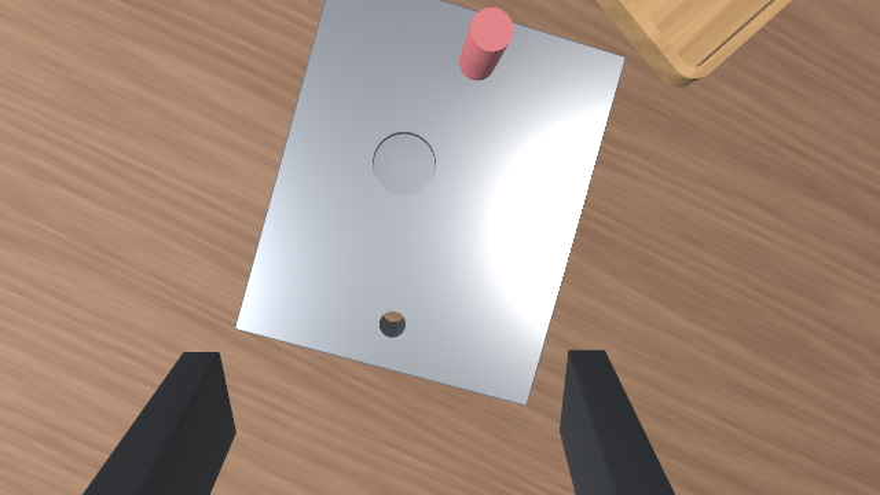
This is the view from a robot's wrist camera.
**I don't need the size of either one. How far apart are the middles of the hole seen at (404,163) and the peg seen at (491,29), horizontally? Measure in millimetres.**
40 mm

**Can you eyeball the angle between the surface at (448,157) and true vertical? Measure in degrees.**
90°

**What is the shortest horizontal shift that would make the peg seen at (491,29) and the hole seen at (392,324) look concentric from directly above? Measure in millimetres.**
88 mm

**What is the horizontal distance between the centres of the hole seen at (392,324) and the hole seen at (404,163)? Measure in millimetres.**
52 mm

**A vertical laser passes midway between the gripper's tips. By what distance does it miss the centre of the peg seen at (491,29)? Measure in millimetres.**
92 mm

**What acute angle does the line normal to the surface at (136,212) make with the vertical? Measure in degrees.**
0°

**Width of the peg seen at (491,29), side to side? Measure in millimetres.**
12 mm

